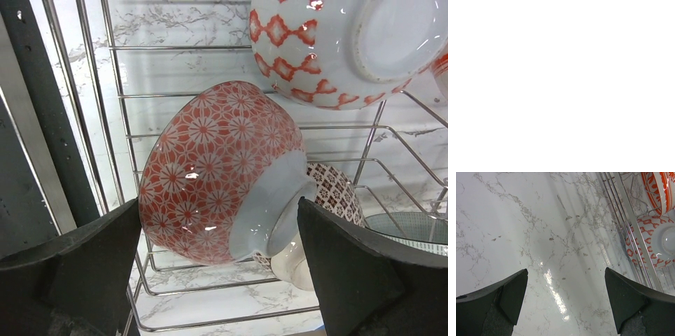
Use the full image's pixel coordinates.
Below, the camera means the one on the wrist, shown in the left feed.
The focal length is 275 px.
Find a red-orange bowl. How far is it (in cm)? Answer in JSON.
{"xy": [210, 175], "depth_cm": 12.5}
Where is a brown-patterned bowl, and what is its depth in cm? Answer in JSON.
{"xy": [337, 192], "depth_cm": 20.8}
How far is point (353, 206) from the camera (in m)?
0.209
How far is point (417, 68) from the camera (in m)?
0.131
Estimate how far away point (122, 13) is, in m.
0.174
